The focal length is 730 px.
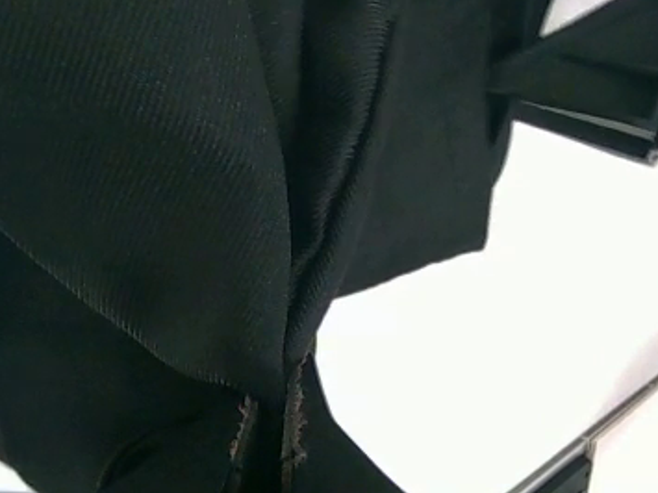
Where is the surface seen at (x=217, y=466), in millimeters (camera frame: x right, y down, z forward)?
(-14, 27, 87)

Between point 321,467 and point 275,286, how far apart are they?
1.55 inches

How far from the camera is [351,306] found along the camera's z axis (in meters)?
0.358

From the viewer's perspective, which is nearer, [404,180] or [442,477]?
[404,180]

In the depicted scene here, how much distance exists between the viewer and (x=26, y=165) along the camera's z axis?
111mm

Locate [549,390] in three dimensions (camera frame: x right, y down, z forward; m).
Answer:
(0.164, 0.107, 0.542)

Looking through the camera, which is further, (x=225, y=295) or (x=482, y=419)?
(x=482, y=419)

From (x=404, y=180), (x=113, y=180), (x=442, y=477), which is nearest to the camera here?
(x=113, y=180)

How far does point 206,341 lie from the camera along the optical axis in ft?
0.389

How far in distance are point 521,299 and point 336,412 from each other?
0.164 meters

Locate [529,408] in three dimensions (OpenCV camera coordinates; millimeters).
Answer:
(145, 118, 526)

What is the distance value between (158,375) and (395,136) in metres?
0.202

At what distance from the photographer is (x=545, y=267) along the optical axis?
1.579ft

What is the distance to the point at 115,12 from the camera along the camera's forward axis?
102 mm

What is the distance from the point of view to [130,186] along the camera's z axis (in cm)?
11.1

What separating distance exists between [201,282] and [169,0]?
0.043 metres

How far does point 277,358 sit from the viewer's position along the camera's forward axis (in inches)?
4.79

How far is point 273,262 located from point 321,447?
3.5cm

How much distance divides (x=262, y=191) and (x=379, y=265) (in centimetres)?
23.8

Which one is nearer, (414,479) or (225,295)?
(225,295)

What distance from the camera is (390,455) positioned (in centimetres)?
42.1

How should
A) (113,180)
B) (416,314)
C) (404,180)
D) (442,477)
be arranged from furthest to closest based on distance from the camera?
1. (442,477)
2. (416,314)
3. (404,180)
4. (113,180)

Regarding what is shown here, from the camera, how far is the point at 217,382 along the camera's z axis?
0.123 m
